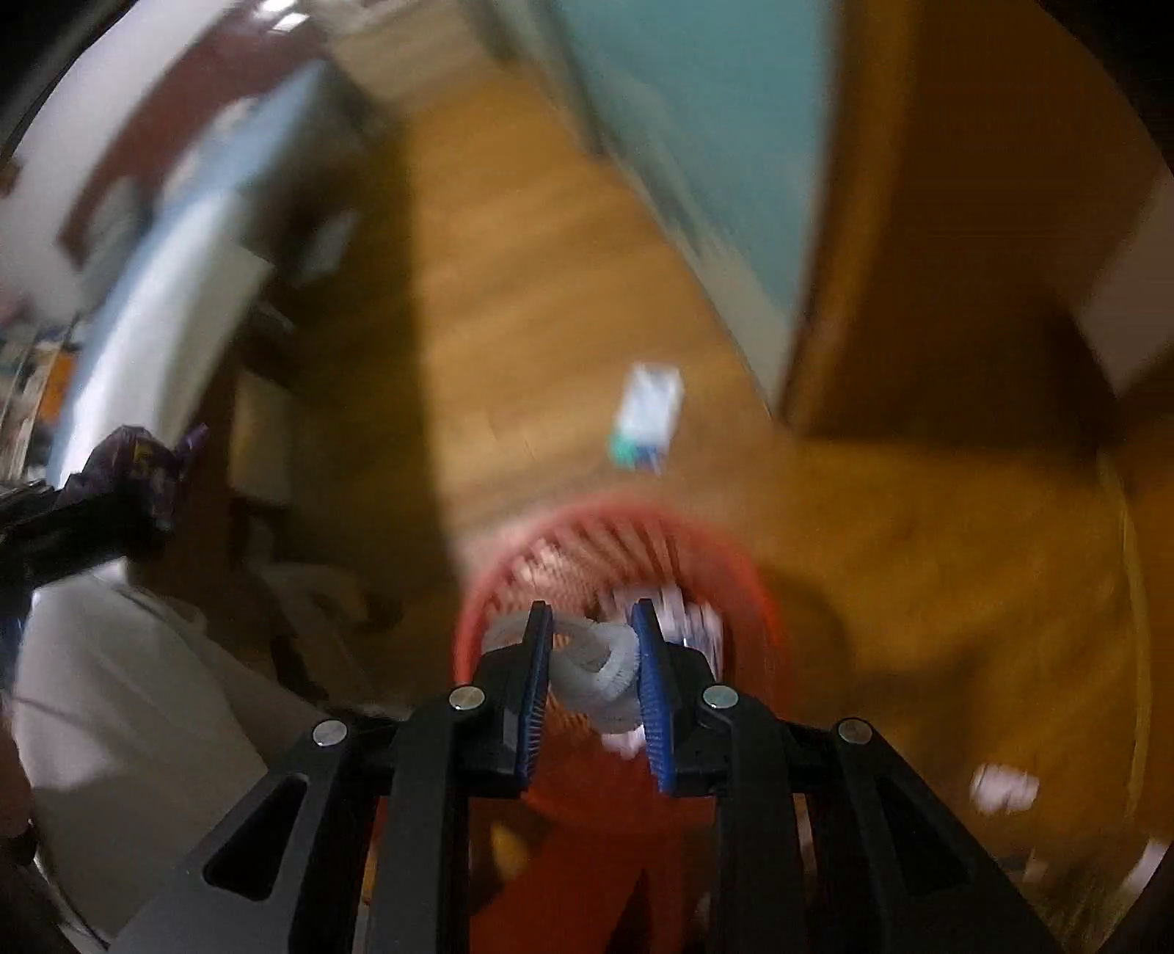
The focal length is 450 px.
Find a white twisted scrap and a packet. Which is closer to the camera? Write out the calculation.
White twisted scrap: pixel (599, 661), depth ≈ 12.4 cm
Packet: pixel (650, 417), depth ≈ 67.3 cm
Comparison: 12.4 < 67.3
Closer: white twisted scrap
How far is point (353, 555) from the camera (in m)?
0.763
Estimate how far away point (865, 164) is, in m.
0.181
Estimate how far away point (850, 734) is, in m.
0.063
